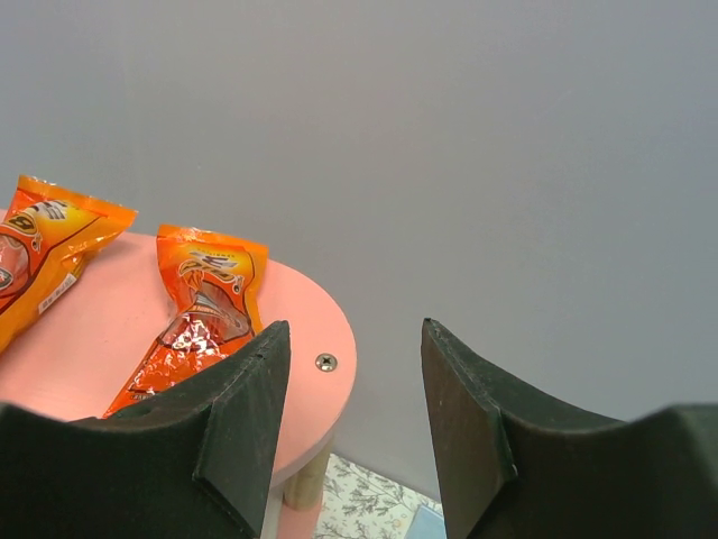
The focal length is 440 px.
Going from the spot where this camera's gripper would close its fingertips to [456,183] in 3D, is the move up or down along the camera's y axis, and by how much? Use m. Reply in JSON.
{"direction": "up", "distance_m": 0.097}

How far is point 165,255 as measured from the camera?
0.891ft

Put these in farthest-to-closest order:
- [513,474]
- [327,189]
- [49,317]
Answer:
[327,189] > [49,317] > [513,474]

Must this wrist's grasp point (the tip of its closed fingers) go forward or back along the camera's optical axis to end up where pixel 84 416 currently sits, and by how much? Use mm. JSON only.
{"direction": "forward", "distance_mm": 58}

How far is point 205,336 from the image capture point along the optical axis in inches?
8.40

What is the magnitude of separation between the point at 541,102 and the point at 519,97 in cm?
1.6

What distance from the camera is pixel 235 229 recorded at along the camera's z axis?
49.1cm

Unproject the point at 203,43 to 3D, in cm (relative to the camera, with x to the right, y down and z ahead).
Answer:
(-14.1, -20.9, 39.5)

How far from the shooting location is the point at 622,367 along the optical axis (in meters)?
0.403

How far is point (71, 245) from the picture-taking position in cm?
26.8

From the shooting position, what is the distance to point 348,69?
0.366 meters

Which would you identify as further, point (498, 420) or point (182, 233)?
point (182, 233)

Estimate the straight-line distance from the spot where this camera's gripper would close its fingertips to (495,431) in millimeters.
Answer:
85

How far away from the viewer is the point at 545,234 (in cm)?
37.0

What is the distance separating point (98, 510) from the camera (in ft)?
0.154

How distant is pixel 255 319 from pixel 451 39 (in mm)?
253

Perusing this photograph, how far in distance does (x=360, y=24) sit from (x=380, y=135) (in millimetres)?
87

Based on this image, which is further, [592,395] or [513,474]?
[592,395]

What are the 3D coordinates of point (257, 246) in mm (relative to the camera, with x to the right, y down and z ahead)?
(-73, -20, 314)

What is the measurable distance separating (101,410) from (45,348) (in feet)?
0.179

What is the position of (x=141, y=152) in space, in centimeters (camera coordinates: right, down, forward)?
(-23.9, -13.4, 48.1)

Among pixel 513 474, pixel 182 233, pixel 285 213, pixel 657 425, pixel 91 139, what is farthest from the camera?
pixel 91 139

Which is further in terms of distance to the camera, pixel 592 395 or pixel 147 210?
pixel 147 210

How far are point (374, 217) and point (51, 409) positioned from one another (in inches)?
11.60

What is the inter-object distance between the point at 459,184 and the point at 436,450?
0.296m

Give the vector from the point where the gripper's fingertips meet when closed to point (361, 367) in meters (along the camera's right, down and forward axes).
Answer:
(0.004, 0.092, 0.375)

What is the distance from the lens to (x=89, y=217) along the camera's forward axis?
0.274m
